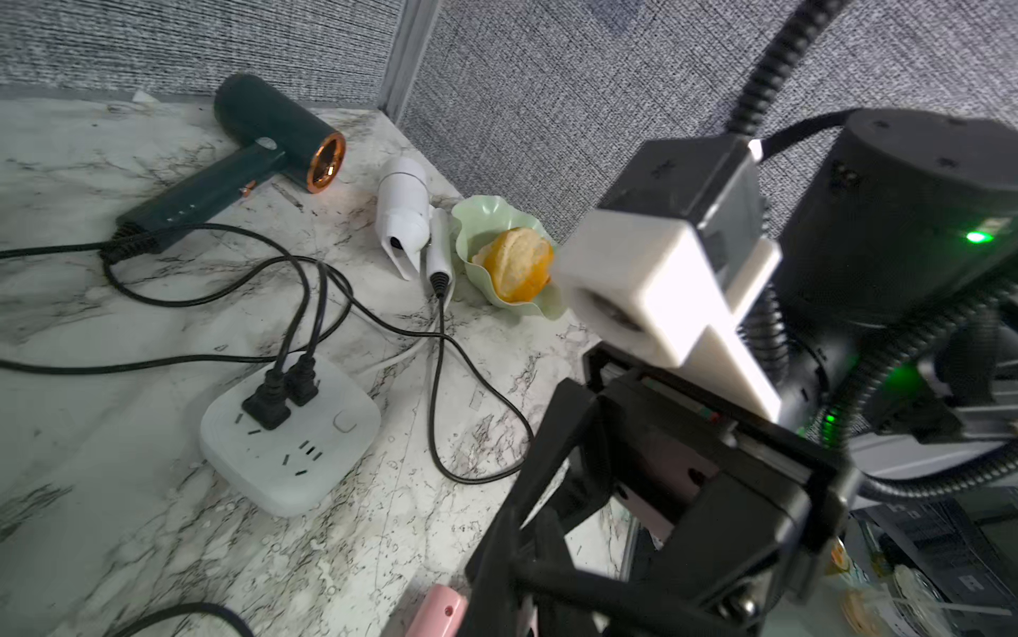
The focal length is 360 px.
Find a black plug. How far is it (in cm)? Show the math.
Pixel: (266, 407)
Edge pixels: (257, 388), (290, 414)
Apparent size = √((290 − 257)² + (414 − 388)²) = 42 px
True size ≈ 3.0 cm
Depth = focal length × true size / apparent size = 360 × 3.0 / 42 = 25.7 cm
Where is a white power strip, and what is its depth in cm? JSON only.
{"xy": [284, 465], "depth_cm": 24.3}
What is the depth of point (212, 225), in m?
0.331
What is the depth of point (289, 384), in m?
0.259
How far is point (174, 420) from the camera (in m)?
0.247
